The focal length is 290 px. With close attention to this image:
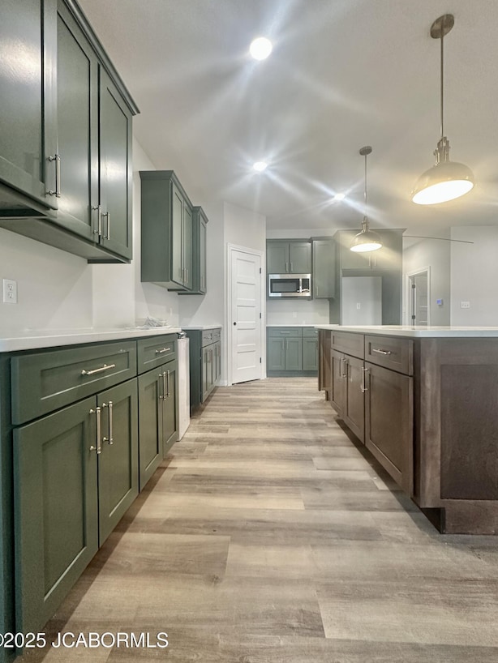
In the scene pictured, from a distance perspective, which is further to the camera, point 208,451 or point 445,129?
point 445,129

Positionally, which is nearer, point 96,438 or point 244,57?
point 96,438

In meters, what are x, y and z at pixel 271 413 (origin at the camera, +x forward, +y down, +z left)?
(3.13, 0.87, -0.24)

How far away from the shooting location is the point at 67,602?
3.40 ft

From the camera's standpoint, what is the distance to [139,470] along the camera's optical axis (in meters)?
1.49

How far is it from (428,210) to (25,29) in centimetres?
551

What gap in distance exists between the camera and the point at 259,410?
3.24 metres

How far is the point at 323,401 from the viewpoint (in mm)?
3637

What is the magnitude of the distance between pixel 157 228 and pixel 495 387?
2853mm

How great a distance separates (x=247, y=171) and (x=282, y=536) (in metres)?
3.69

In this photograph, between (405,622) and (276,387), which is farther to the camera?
(276,387)

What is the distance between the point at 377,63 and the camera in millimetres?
2047

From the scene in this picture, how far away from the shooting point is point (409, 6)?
1667 millimetres

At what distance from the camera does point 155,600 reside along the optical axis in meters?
1.04

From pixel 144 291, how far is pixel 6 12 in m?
2.22

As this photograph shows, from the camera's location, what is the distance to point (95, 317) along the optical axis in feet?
6.82

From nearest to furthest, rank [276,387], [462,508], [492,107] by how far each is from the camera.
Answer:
[462,508] < [492,107] < [276,387]

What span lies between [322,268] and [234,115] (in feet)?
10.9

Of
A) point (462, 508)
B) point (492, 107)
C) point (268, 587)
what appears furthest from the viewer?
point (492, 107)

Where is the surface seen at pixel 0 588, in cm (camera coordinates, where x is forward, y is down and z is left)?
(74, 64, 63)

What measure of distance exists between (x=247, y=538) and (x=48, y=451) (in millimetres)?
952

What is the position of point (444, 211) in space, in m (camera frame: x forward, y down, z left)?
(4.95, -2.04, -3.31)

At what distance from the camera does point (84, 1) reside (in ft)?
5.32
